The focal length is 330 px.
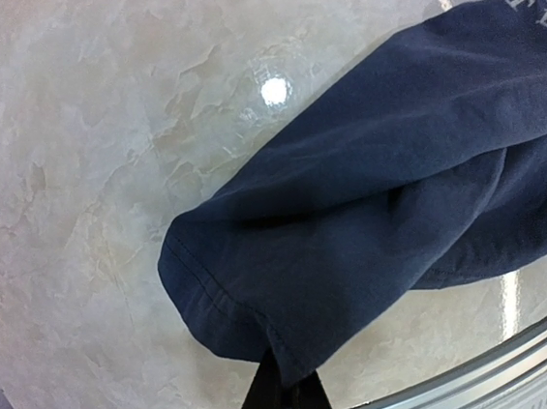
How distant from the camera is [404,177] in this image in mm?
158

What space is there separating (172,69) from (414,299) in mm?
213

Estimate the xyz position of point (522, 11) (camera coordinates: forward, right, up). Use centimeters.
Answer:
(16.3, 18.2, 14.1)

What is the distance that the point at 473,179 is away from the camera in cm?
16.0

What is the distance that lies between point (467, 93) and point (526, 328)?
0.673 ft

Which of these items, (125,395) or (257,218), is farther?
(125,395)

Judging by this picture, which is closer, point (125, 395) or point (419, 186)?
point (419, 186)

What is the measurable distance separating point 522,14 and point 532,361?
0.295 m

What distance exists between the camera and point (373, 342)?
206 millimetres

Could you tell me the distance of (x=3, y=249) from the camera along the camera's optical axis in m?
0.197

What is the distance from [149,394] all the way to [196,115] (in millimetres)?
209

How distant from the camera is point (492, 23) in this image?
166 mm

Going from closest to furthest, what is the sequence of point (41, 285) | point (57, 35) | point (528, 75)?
1. point (528, 75)
2. point (57, 35)
3. point (41, 285)

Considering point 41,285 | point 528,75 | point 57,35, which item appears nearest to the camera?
point 528,75

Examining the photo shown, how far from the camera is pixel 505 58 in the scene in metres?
0.161

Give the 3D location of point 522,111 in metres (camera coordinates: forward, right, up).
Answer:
(0.148, 0.145, 0.053)

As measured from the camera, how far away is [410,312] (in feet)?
0.666

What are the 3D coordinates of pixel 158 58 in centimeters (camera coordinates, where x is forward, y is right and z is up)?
(17.7, -7.0, 8.7)

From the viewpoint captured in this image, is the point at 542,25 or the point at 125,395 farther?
the point at 125,395

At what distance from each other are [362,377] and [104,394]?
206 mm

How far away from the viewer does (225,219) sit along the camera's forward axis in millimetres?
181

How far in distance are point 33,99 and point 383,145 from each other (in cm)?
22.9

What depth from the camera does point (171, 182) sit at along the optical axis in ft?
0.620
